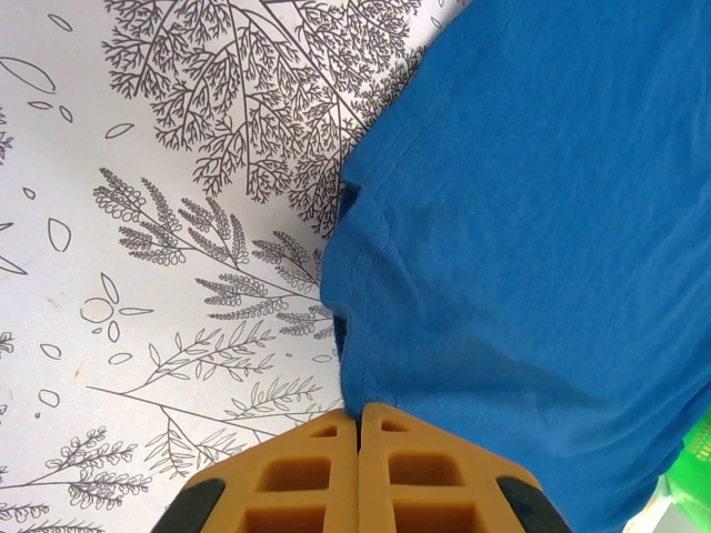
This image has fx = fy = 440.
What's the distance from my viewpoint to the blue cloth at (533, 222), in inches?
9.3 in.
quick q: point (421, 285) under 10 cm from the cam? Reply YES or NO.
NO.
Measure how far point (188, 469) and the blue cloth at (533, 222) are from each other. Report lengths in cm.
20.3 cm.
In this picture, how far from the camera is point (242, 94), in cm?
12.8 cm.
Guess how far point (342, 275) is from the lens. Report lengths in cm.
17.6 cm.
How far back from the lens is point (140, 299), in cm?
13.1 cm.
